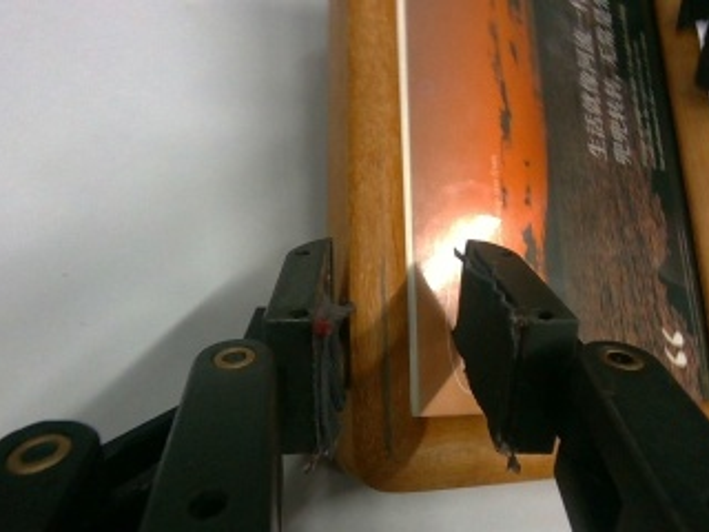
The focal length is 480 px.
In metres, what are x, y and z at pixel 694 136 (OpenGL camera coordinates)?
(0.096, 0.037, -0.135)

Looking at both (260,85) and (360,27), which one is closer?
(360,27)

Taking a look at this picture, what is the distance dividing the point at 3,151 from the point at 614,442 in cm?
14.9

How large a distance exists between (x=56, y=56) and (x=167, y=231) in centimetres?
6.8

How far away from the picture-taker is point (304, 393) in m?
0.075

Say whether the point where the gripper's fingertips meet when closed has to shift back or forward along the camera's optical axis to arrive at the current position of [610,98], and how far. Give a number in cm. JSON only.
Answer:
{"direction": "forward", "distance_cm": 1.9}

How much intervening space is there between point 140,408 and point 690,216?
0.486 feet

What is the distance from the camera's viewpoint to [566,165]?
0.389 feet

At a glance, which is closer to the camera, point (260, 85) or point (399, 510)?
point (399, 510)

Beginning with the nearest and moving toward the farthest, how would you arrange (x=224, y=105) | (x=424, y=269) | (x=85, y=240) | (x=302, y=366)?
(x=302, y=366) → (x=424, y=269) → (x=85, y=240) → (x=224, y=105)

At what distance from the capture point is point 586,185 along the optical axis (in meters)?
0.119

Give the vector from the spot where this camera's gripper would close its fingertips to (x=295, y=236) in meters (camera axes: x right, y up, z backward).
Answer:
(-0.027, 0.016, -0.025)

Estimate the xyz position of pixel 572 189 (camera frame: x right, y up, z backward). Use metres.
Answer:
(0.053, 0.019, -0.117)

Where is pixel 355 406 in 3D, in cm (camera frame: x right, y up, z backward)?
(0.0, -2.6, -8.9)

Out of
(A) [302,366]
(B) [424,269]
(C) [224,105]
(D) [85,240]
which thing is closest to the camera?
(A) [302,366]

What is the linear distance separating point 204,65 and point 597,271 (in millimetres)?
134

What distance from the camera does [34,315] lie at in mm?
109

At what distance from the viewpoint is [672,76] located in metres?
0.143

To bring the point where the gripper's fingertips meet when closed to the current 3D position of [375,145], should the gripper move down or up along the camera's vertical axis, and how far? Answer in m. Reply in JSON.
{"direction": "up", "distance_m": 0.032}

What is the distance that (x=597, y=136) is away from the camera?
0.414 feet

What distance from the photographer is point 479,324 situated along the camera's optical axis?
84 millimetres

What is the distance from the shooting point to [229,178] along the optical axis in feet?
0.464

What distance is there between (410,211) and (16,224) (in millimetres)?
96

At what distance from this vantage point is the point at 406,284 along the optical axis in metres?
0.095

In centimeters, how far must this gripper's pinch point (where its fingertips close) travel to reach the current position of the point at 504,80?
6.0

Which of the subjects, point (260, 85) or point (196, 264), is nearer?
point (196, 264)
